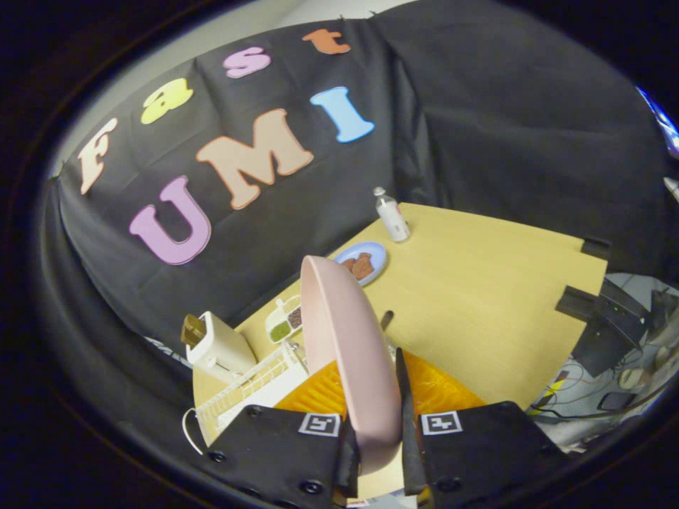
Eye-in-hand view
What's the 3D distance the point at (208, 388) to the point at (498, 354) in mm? 796 mm
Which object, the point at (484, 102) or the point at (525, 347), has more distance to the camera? the point at (484, 102)
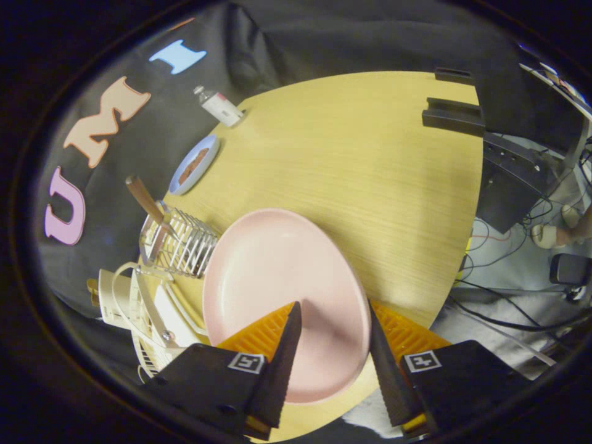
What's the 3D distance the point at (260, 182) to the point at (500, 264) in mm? 936 mm
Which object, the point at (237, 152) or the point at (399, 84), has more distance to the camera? the point at (237, 152)
